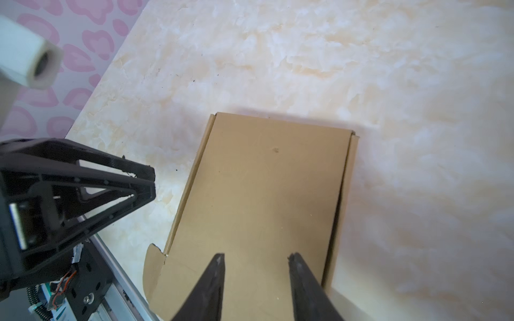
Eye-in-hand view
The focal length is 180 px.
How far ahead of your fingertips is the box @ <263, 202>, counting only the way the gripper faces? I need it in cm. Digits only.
7.0
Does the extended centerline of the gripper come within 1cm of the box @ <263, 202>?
no
